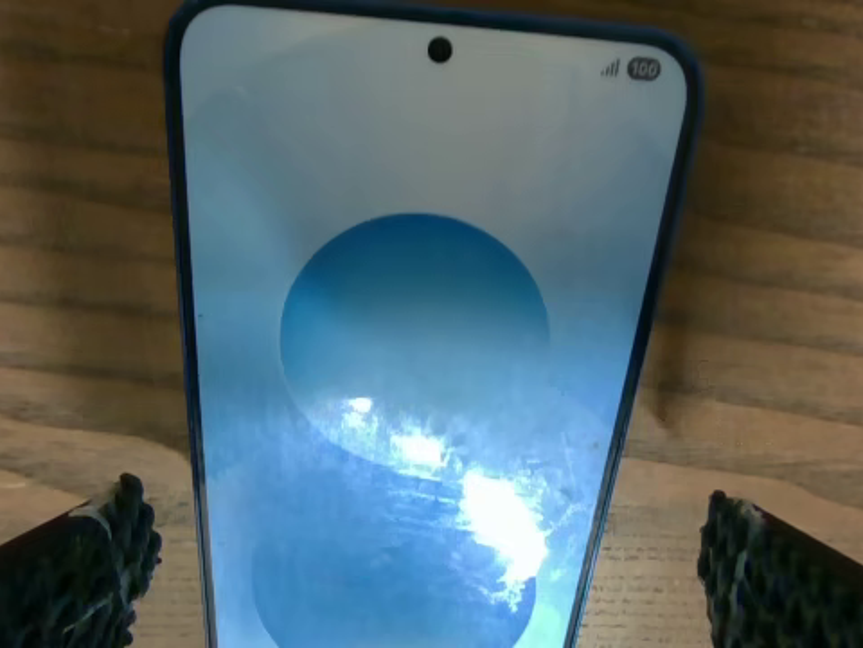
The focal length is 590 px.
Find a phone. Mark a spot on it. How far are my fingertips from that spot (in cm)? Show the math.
Where the fingertips would meet: at (426, 531), depth ~ 9.5 cm
Phone: at (430, 153), depth ~ 8.4 cm
Forward = object depth - fingertip depth = 8.4 - 9.5 = -1.1 cm
Right of the fingertips ~ 0.1 cm
Down from the fingertips ~ -5.8 cm
Total distance = sqrt(forward**2 + right**2 + down**2) = sqrt((-1.1)**2 + 0.1**2 + (-5.8)**2) = 5.9 cm
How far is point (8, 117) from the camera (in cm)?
8.8
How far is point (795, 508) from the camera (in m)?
0.120
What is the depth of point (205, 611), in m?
0.117
